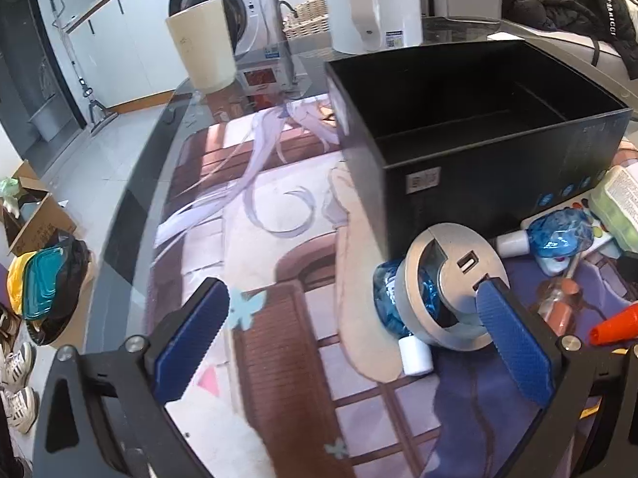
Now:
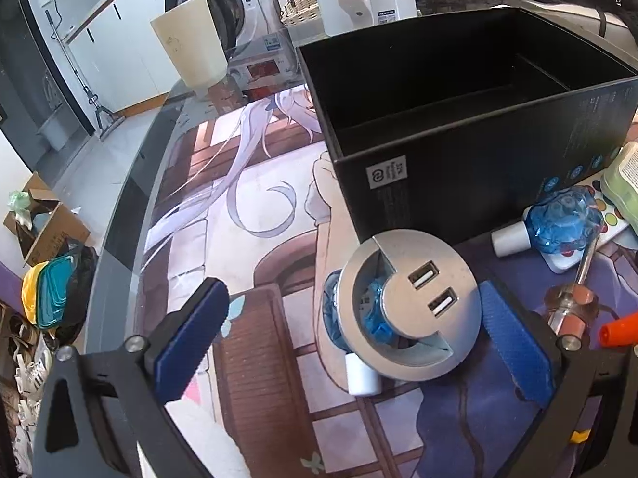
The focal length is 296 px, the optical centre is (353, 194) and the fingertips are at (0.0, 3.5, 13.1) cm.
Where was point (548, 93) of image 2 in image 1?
[548, 121]
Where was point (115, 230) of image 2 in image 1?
[120, 224]
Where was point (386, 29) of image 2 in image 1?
[406, 54]
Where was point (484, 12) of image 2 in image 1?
[492, 43]
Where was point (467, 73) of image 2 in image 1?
[472, 97]
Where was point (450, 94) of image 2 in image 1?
[457, 115]
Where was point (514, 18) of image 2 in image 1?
[518, 50]
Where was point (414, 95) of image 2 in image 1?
[426, 114]
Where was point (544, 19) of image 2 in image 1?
[545, 53]
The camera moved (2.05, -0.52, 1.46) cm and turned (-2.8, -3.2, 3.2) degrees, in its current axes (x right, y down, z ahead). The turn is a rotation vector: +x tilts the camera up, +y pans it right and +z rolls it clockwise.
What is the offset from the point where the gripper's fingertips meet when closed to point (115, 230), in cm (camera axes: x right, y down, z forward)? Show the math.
Match in image 1: (120, 224)
Lens distortion: too large to triangulate
Estimated depth ~ 20.4 cm
Right of the camera ~ -21.8 cm
Down from the camera ~ 3.3 cm
Offset = (right, down, depth) - fingertips = (-21.8, 3.3, 20.4) - (0.0, 3.5, 13.1) = (-21.8, -0.2, 7.3) cm
Between the fingers? no
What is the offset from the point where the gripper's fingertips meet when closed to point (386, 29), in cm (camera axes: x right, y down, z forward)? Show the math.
Match in image 1: (406, 54)
Lens distortion: large, but it mostly cancels out here
With the camera's turn undone = (406, 54) rotated by (2.8, 3.2, -3.2) degrees = (416, 31)
Shift in x = 416 - 386 = 30 px
Pixels from centre = 416 - 353 = 63 px
Depth = (focal length * move right - pixels from centre * move ahead) / shift = (296 * 2.05 - 63 * 1.46) / 30 = (606.8 - 91.98) / 30 = 514.82 / 30 = 17.2 cm
Right of the camera ~ 2.1 cm
Down from the camera ~ -10.8 cm
Offset = (right, down, depth) - fingertips = (2.1, -10.8, 17.2) - (0.0, 3.5, 13.1) = (2.1, -14.3, 4.1) cm
Between the fingers? no
